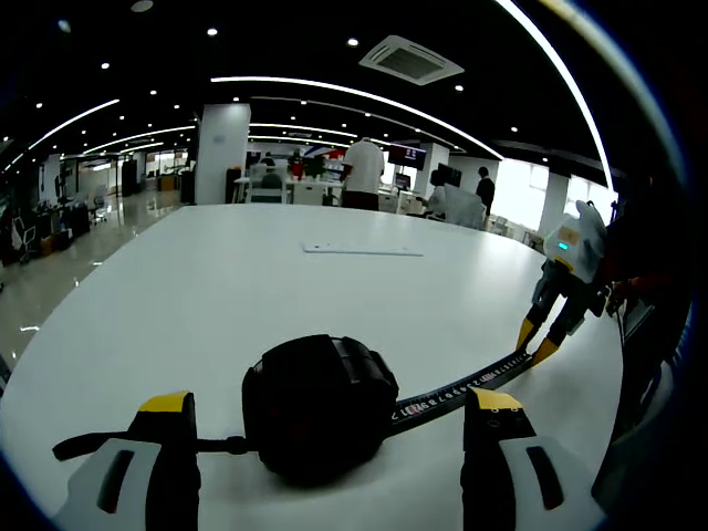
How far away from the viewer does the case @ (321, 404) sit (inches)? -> 4
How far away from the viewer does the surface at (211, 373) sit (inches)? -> 7
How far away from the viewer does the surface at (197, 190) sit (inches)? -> 165
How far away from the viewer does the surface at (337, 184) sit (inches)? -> 118
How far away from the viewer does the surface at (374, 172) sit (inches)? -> 106
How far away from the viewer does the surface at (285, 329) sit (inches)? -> 9
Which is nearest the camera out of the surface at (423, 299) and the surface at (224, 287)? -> surface at (224, 287)
